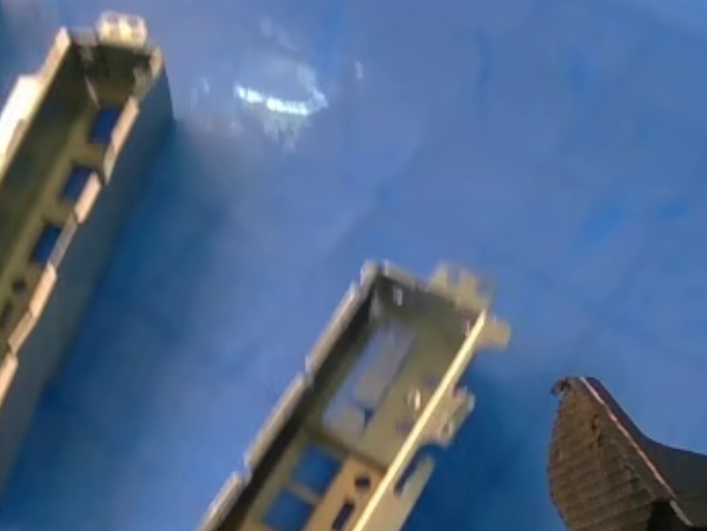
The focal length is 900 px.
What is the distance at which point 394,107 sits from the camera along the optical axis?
1.012 ft

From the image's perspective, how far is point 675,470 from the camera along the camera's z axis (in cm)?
12.8

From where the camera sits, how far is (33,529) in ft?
0.75

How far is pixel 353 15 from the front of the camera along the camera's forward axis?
1.067ft

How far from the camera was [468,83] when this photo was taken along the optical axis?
0.31 meters
